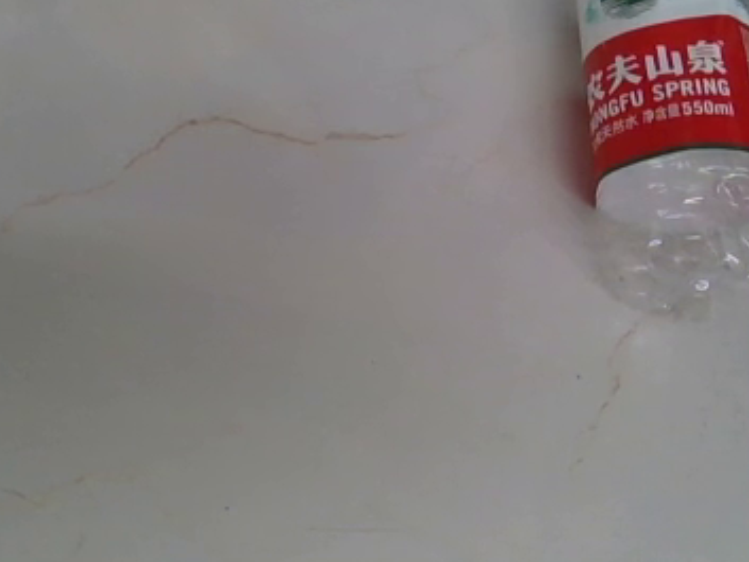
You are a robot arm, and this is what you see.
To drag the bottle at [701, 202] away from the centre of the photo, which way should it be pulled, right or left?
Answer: Right
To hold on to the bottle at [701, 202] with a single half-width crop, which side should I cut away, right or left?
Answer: Left
